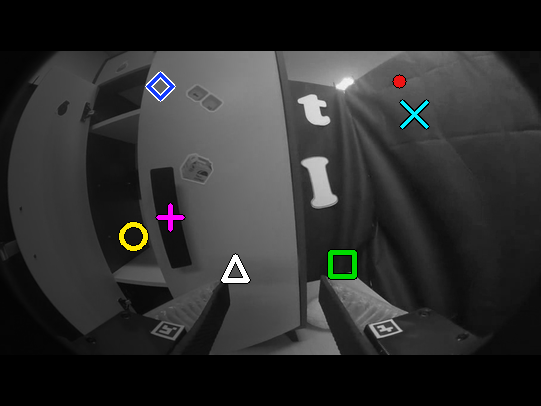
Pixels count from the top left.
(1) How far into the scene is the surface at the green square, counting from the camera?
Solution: about 98.2 cm
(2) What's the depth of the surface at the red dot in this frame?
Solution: about 57.5 cm
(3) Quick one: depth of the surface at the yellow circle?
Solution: about 48.5 cm
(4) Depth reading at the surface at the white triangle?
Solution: about 31.6 cm
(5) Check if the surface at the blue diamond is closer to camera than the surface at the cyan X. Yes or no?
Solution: yes
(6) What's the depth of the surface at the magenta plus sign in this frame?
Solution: about 24.5 cm
